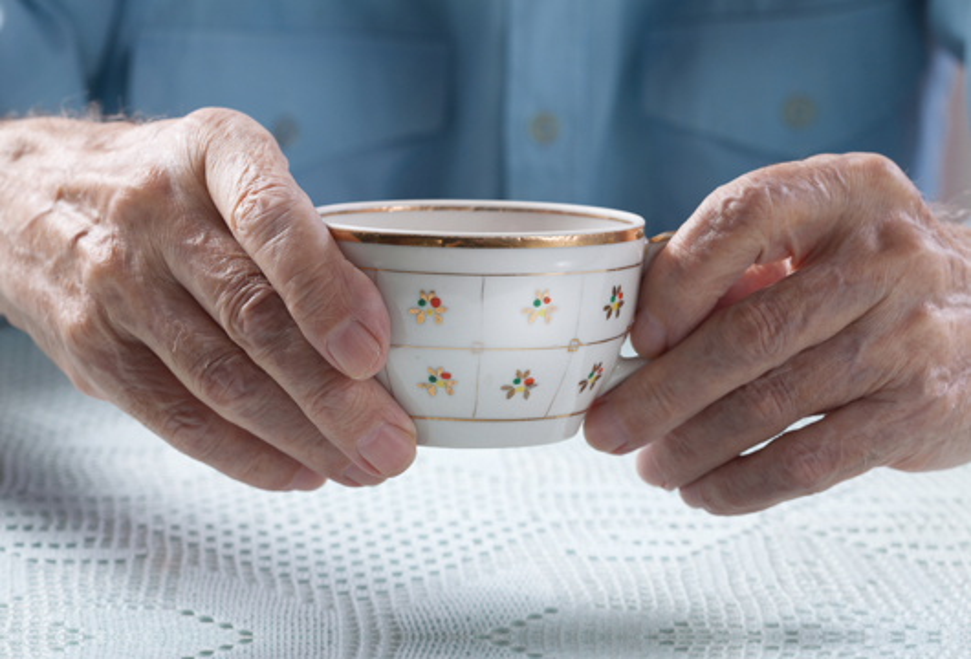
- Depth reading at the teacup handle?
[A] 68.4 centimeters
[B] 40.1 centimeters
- B
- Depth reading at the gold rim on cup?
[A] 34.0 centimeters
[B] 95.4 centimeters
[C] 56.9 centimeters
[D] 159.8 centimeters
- A
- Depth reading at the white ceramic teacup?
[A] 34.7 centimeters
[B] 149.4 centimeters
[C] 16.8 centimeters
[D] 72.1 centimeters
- A
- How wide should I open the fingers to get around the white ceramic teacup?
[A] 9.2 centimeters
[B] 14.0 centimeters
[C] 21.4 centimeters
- A
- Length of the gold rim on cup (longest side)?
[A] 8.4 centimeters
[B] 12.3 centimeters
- A
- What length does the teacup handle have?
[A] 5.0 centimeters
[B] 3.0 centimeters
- A
